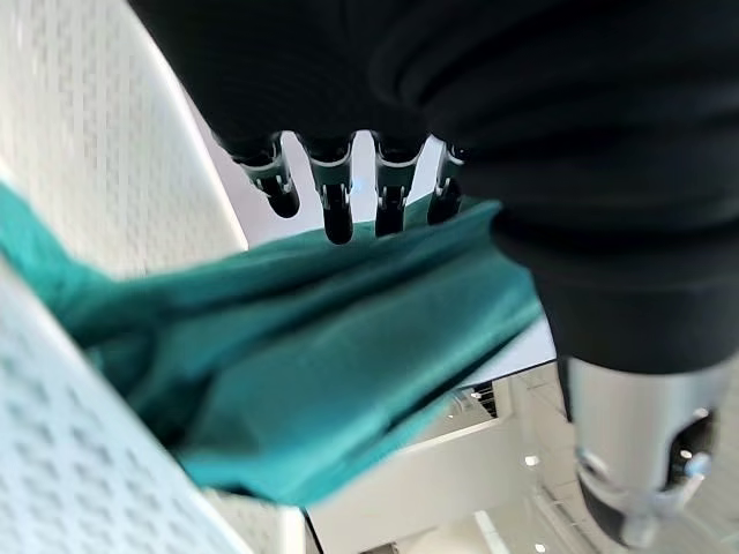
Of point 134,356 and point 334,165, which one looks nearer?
point 134,356

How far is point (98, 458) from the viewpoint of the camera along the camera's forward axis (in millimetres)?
90

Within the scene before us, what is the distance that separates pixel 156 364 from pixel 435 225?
10.9cm

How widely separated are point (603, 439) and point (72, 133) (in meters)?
0.260

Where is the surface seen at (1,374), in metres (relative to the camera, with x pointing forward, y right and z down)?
(0.065, -0.069, 0.014)

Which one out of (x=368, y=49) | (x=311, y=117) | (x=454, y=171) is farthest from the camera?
(x=454, y=171)

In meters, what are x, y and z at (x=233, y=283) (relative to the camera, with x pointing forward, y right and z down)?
(0.098, -0.039, -0.004)

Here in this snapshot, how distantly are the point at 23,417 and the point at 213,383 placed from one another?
43mm

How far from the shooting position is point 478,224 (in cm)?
14.6

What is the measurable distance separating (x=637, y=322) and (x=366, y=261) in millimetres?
82

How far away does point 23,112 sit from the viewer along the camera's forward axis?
158 millimetres

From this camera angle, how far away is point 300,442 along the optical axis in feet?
0.288

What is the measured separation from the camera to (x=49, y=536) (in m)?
0.098

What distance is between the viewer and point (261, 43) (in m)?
0.067

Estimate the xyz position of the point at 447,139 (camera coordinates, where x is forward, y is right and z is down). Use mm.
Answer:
(69, 13, -30)

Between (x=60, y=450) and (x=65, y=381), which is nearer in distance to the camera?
(x=65, y=381)

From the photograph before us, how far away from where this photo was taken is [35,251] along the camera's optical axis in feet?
0.283

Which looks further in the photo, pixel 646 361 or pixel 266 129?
pixel 266 129

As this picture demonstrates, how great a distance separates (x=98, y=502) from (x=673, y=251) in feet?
0.468

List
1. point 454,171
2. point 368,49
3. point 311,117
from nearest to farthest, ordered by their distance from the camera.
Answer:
point 368,49
point 311,117
point 454,171

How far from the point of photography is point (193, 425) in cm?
7.9

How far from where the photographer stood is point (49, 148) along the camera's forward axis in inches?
6.68

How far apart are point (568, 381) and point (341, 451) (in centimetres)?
6.0
